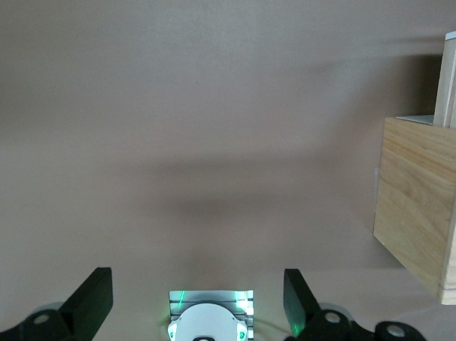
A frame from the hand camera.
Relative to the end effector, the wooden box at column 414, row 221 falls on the right.
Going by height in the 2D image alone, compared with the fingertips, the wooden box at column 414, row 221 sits higher.
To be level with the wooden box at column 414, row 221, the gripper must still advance 27.1cm.
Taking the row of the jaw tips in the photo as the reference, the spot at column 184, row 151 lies above it.
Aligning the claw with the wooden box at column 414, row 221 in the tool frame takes 30.8cm to the right and 4.8cm down.
